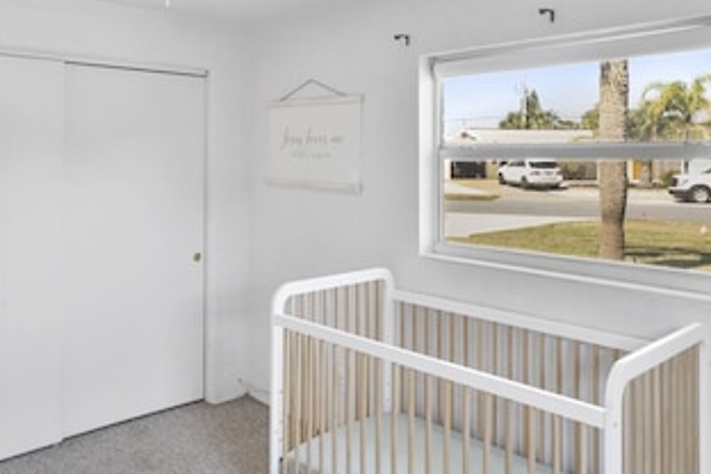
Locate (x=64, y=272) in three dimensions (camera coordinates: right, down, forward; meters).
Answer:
(-1.45, 0.17, 3.20)

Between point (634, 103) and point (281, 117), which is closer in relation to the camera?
point (634, 103)

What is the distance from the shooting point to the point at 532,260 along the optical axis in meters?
2.68

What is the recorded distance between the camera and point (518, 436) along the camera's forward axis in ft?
8.72

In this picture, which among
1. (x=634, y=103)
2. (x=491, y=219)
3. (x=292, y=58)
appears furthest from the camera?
(x=292, y=58)

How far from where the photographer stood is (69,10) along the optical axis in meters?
2.99

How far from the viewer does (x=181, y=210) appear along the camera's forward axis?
143 inches

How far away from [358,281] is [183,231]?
1255mm

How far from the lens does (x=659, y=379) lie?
1.96 m

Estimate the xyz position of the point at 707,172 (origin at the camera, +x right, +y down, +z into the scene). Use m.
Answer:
(1.14, -0.23, 2.23)

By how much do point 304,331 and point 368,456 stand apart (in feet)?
1.67

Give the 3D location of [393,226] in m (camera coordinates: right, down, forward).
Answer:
(0.16, -0.06, 3.07)

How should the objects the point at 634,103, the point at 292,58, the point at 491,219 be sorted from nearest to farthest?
the point at 634,103, the point at 491,219, the point at 292,58

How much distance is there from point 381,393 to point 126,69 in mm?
2060

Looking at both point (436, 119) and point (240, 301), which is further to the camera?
point (240, 301)

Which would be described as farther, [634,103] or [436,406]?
[436,406]

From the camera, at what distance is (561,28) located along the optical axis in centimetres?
239

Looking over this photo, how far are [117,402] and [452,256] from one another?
194 cm

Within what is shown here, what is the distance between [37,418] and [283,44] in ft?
7.45

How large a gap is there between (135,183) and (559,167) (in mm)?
2123

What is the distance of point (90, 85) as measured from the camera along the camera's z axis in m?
3.17

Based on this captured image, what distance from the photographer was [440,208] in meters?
2.98

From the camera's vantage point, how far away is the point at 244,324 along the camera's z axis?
13.0ft
